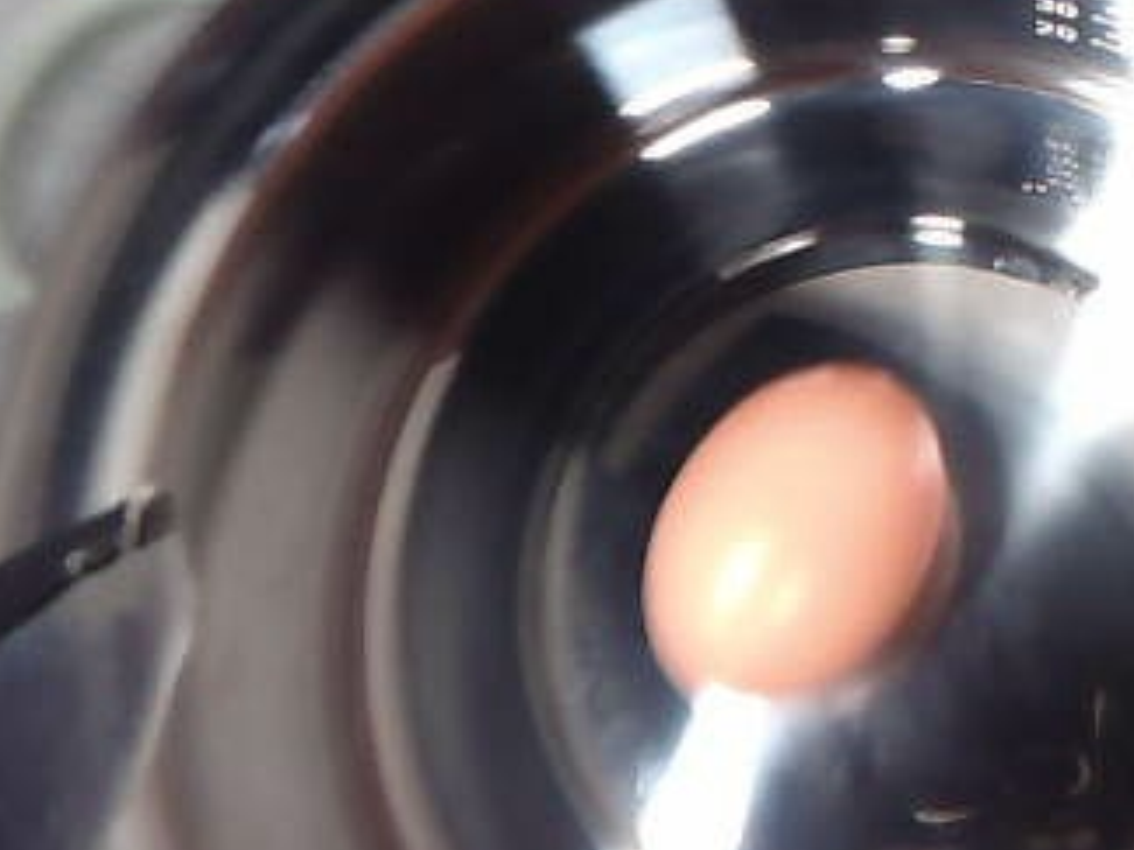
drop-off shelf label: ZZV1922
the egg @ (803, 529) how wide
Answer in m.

0.050 metres or so.

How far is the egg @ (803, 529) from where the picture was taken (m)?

Its depth is about 0.245 metres.

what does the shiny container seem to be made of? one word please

metal

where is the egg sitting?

the egg is sitting in the bottom of a shiny bowl-like container.

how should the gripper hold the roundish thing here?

gently, with a light grip

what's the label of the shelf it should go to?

it should go to the shelf labeled ZZV1922.

